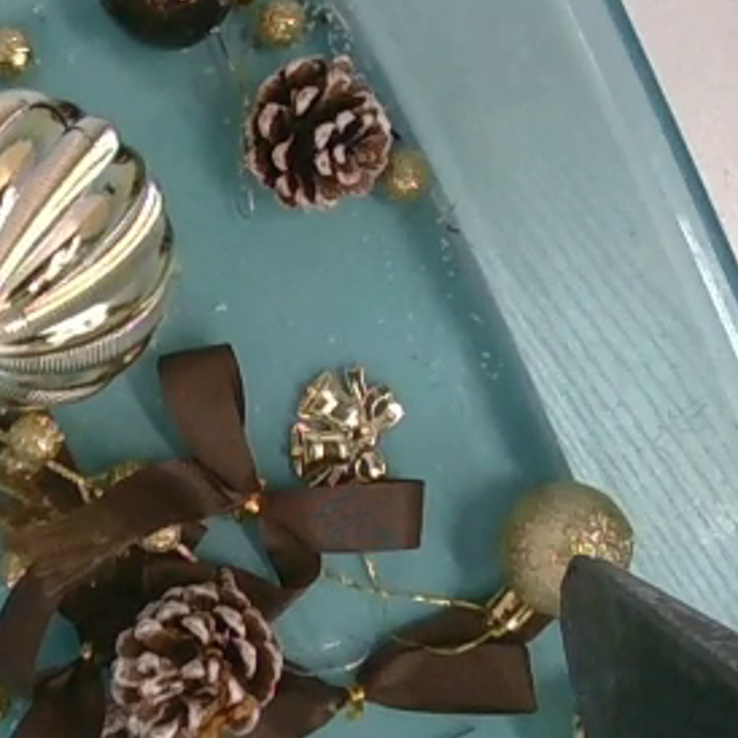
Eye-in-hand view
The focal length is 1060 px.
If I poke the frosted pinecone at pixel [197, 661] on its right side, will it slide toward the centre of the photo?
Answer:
no
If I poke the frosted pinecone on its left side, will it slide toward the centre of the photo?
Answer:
yes
